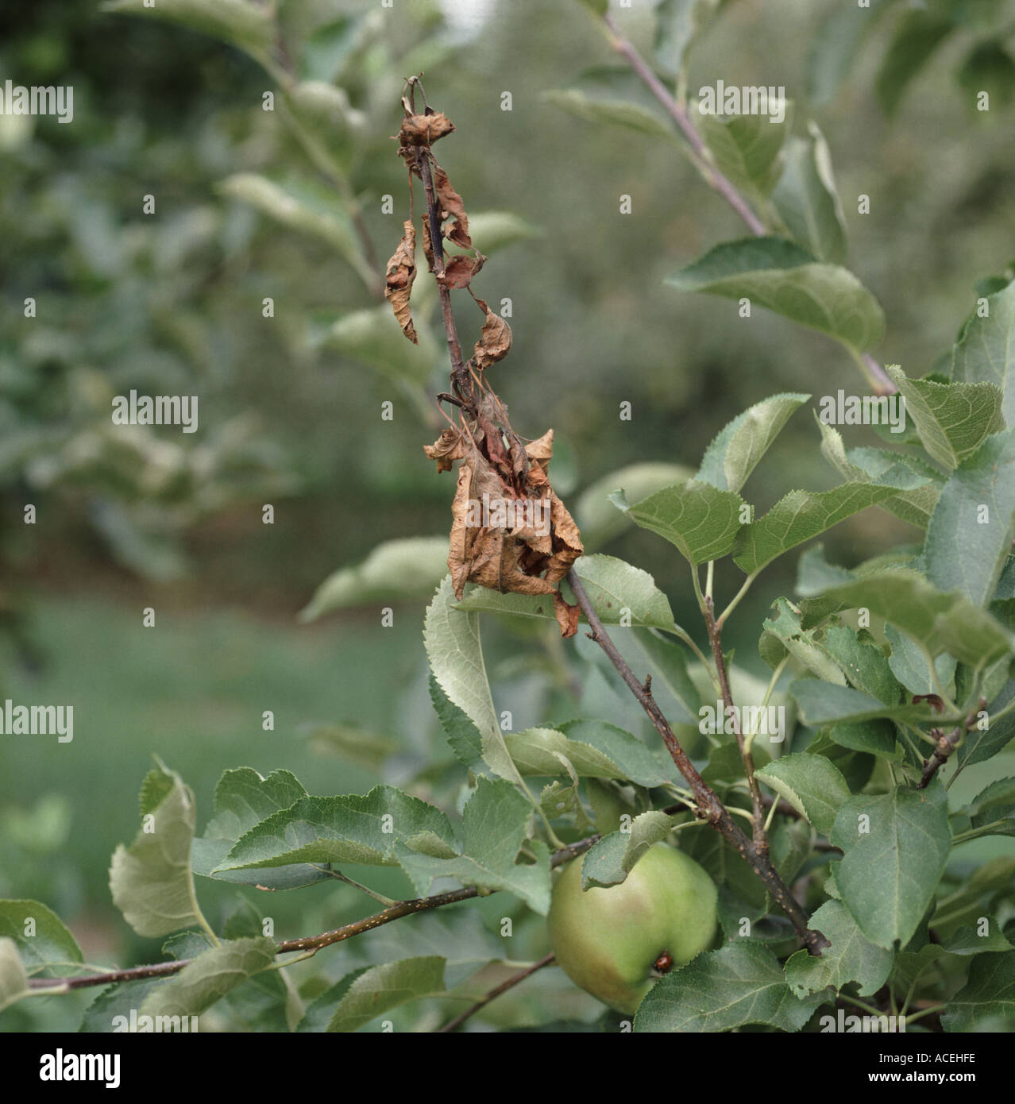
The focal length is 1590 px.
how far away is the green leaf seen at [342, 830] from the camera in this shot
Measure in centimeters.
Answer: It's roughly 57.3 centimeters from the lens.
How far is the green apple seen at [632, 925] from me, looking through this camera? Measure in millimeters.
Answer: 585 millimeters or so.
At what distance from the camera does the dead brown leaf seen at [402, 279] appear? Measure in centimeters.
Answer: Its depth is about 58.9 centimeters.
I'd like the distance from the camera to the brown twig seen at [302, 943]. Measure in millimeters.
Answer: I'd say 578 millimeters.
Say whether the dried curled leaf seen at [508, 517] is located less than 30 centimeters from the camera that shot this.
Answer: no
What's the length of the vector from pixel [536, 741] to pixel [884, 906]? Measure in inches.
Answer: It's about 5.4 inches.
